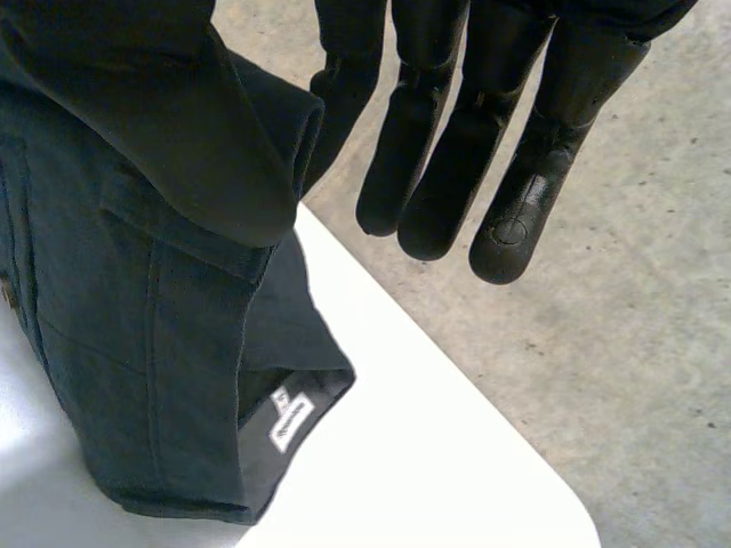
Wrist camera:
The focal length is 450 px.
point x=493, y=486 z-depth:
534 millimetres
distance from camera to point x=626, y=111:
592 millimetres
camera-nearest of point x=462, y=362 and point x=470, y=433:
Point x=470, y=433
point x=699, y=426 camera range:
609 millimetres
